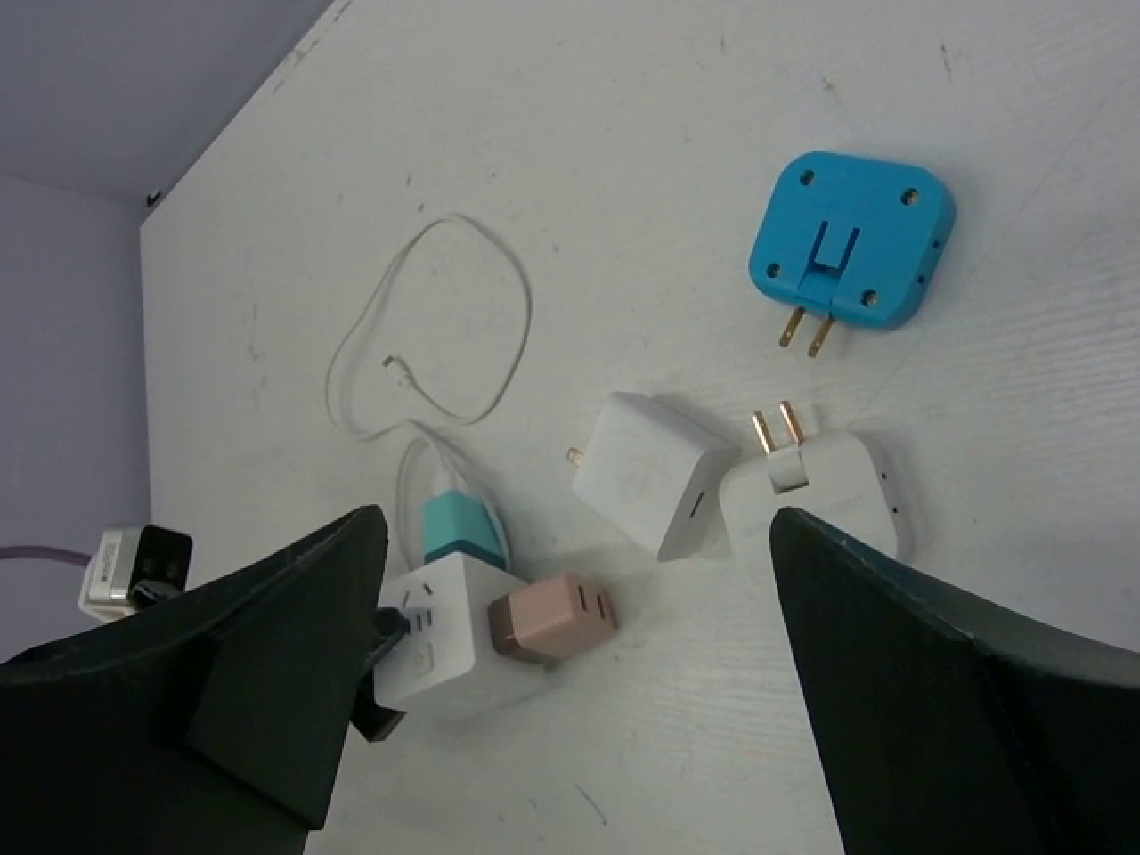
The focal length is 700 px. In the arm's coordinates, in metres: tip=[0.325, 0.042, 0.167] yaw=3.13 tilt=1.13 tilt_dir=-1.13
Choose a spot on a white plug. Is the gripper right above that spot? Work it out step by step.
White plug: pixel (832, 476)
Where the gripper would land: (845, 509)
Gap right in the picture ≈ -0.005 m
Gap up in the picture ≈ 0.012 m
Picture right, in the arm's axes = (cos(yaw), sin(yaw)) = (cos(3.13), sin(3.13)) = (-1.000, 0.012)
Picture up, in the arm's axes = (-sin(yaw), cos(yaw)) = (-0.012, -1.000)
Move = gap right × picture right + gap up × picture up = -0.005 × (-1.000, 0.012) + 0.012 × (-0.012, -1.000) = (0.005, -0.012) m
Goal = tip + move = (0.325, 0.042) + (0.005, -0.012) = (0.330, 0.030) m
Length of the move = √(0.005² + (-0.012)²) = 0.013 m
Lined up (within 0.02 m)? 0.013 < 0.02, so yes
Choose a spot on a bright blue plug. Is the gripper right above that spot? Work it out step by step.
Bright blue plug: pixel (852, 236)
Where the gripper would land: (845, 509)
Gap right in the picture ≈ 0.006 m
Gap up in the picture ≈ 0.097 m
Picture right, in the arm's axes = (cos(yaw), sin(yaw)) = (cos(3.13), sin(3.13)) = (-1.000, 0.012)
Picture up, in the arm's axes = (-sin(yaw), cos(yaw)) = (-0.012, -1.000)
Move = gap right × picture right + gap up × picture up = 0.006 × (-1.000, 0.012) + 0.097 × (-0.012, -1.000) = (-0.007, -0.097) m
Goal = tip + move = (0.325, 0.042) + (-0.007, -0.097) = (0.318, -0.055) m
Length of the move = √((-0.007)² + (-0.097)²) = 0.097 m
Lined up (within 0.02 m)? 0.097 ≥ 0.02, so no
